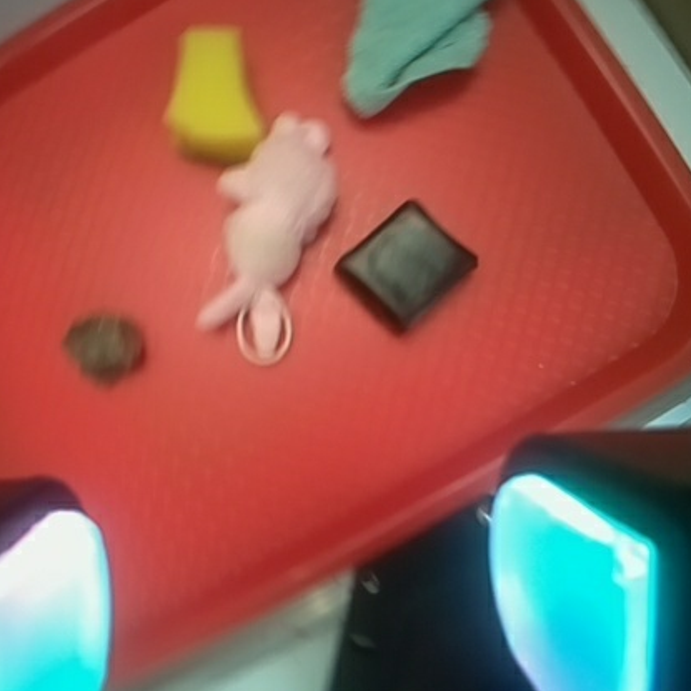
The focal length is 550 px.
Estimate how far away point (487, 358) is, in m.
0.254
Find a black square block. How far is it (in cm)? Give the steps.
Location: (407, 263)
Edge pixels: (365, 304), (441, 230)
Apparent size = √((441 - 365)² + (304 - 230)²) = 106 px
Real size ≈ 4.6 cm
Depth = focal length · real size / apparent size = 550 · 4.6 / 106 = 23.9 cm
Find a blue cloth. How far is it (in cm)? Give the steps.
Location: (423, 15)
Edge pixels: (359, 12), (486, 38)
Apparent size = √((486 - 359)² + (38 - 12)²) = 130 px
Real size ≈ 6.1 cm
Depth = focal length · real size / apparent size = 550 · 6.1 / 130 = 25.8 cm
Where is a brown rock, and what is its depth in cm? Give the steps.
Location: (107, 345)
Edge pixels: (75, 363), (139, 328)
Apparent size = √((139 - 75)² + (363 - 328)²) = 73 px
Real size ≈ 3.2 cm
Depth = focal length · real size / apparent size = 550 · 3.2 / 73 = 24.1 cm
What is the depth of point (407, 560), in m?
0.240
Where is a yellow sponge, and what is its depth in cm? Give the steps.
Location: (213, 92)
Edge pixels: (191, 29), (226, 166)
Apparent size = √((226 - 191)² + (166 - 29)²) = 141 px
Real size ≈ 6.1 cm
Depth = focal length · real size / apparent size = 550 · 6.1 / 141 = 23.8 cm
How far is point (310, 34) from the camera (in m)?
0.267
